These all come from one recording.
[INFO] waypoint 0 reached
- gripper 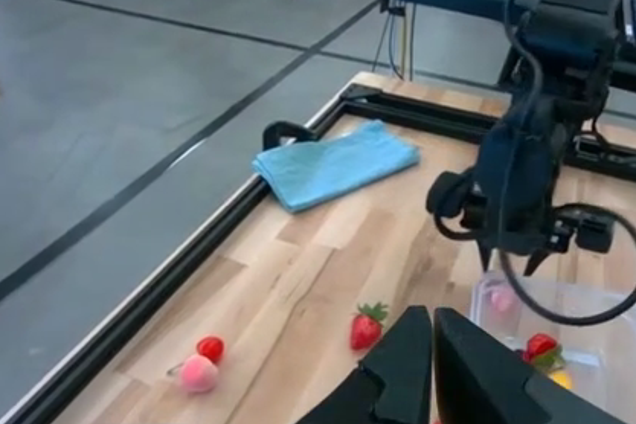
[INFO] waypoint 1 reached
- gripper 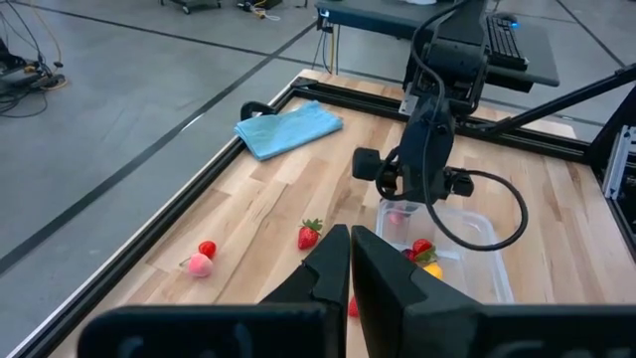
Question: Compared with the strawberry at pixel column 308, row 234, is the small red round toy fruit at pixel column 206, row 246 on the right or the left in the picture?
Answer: left

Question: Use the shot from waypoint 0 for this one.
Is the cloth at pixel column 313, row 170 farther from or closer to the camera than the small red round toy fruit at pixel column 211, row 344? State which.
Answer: farther

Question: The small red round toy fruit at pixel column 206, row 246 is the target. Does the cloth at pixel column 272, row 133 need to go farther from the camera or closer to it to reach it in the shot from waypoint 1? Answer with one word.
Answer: closer

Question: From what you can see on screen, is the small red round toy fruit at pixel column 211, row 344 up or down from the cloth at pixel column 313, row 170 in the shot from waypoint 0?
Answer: down

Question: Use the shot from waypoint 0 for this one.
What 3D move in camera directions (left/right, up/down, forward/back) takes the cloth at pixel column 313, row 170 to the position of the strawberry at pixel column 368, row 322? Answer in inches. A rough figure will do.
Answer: 3 right, 7 down and 8 back

